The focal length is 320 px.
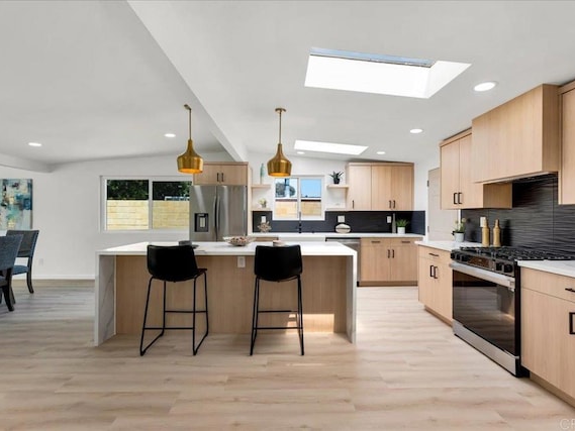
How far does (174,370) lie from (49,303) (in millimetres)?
3067

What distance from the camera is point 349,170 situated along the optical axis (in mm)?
5877

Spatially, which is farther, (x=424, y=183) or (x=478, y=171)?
(x=424, y=183)

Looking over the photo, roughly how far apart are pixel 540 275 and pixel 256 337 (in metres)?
2.42

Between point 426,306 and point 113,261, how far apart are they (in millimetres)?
3678

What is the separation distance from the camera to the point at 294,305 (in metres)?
3.29

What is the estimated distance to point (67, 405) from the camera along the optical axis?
2.06 m

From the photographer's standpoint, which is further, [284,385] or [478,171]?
[478,171]

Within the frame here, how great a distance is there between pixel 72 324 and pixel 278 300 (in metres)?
2.35

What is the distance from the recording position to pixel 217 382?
7.65ft

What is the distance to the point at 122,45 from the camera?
7.43 ft

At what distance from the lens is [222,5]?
6.01ft

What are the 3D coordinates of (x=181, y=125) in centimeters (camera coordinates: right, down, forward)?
(-141, -120, 421)

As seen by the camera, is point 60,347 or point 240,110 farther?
point 240,110

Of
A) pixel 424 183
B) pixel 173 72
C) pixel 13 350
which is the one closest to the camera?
pixel 173 72

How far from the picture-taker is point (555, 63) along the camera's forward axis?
2108 millimetres

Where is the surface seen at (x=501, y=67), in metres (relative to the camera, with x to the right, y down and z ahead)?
(1.51, -1.05, 2.21)

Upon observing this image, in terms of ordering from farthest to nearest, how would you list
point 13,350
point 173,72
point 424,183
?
point 424,183, point 13,350, point 173,72

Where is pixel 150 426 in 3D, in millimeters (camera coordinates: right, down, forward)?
(-804, 1237, 1853)

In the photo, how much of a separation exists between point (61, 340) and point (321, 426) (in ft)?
8.88

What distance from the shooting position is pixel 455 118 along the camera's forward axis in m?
3.32

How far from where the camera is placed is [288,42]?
218 cm

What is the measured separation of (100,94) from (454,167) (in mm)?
3954
